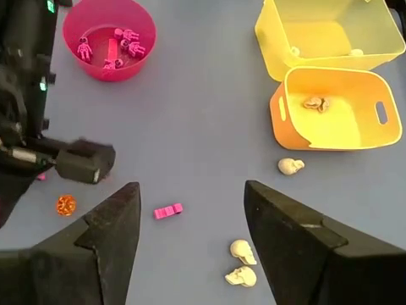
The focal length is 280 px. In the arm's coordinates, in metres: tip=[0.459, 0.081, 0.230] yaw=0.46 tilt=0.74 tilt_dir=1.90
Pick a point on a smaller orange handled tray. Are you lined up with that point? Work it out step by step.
Smaller orange handled tray: at (338, 107)
Spot straight below the gripper: (151, 237)
Error right in the picture ≈ 0.278 m
Error up in the picture ≈ 0.189 m
Picture right, in the arm's axes = (cos(yaw), sin(yaw)) = (cos(0.46), sin(0.46)) = (0.896, 0.444)
Picture up, in the arm's axes = (-sin(yaw), cos(yaw)) = (-0.444, 0.896)
Move = error right * picture right + error up * picture up = 0.278 * (0.896, 0.444) + 0.189 * (-0.444, 0.896) = (0.165, 0.293) m
New position = tip + move = (0.459, 0.081) + (0.165, 0.293) = (0.624, 0.374) m
Length of the move = sqrt(0.165^2 + 0.293^2) = 0.336 m
Lined up (within 0.02 m)? 0.336 >= 0.02, so no
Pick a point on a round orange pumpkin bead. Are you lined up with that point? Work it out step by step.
Round orange pumpkin bead: at (66, 204)
Spot straight below the gripper: (151, 237)
Error right in the picture ≈ -0.098 m
Error up in the picture ≈ 0.033 m
Picture right, in the arm's axes = (cos(yaw), sin(yaw)) = (cos(0.46), sin(0.46)) = (0.896, 0.444)
Picture up, in the arm's axes = (-sin(yaw), cos(yaw)) = (-0.444, 0.896)
Move = error right * picture right + error up * picture up = -0.098 * (0.896, 0.444) + 0.033 * (-0.444, 0.896) = (-0.102, -0.014) m
New position = tip + move = (0.459, 0.081) + (-0.102, -0.014) = (0.357, 0.067) m
Length of the move = sqrt((-0.102)^2 + (-0.014)^2) = 0.103 m
Lined up (within 0.02 m)? 0.103 >= 0.02, so no
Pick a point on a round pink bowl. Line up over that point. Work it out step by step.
Round pink bowl: at (108, 38)
Spot straight below the gripper: (151, 237)
Error right in the picture ≈ -0.069 m
Error up in the picture ≈ 0.269 m
Picture right, in the arm's axes = (cos(yaw), sin(yaw)) = (cos(0.46), sin(0.46)) = (0.896, 0.444)
Picture up, in the arm's axes = (-sin(yaw), cos(yaw)) = (-0.444, 0.896)
Move = error right * picture right + error up * picture up = -0.069 * (0.896, 0.444) + 0.269 * (-0.444, 0.896) = (-0.181, 0.210) m
New position = tip + move = (0.459, 0.081) + (-0.181, 0.210) = (0.278, 0.291) m
Length of the move = sqrt((-0.181)^2 + 0.210^2) = 0.277 m
Lined up already (within 0.02 m)? 0.277 >= 0.02, so no
